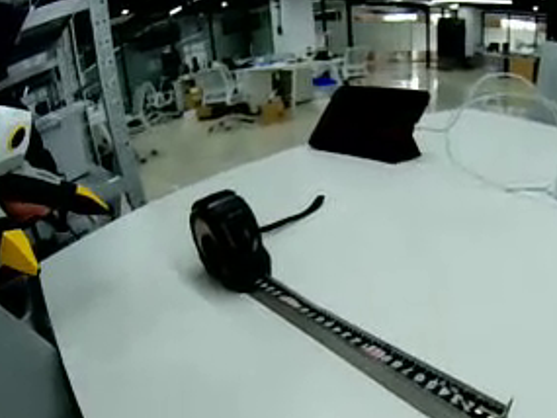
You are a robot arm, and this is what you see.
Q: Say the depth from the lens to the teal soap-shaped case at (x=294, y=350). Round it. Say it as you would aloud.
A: not visible
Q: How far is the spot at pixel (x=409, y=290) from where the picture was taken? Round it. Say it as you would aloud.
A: thirty-four centimetres
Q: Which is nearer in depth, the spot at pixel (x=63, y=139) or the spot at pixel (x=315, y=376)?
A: the spot at pixel (x=315, y=376)
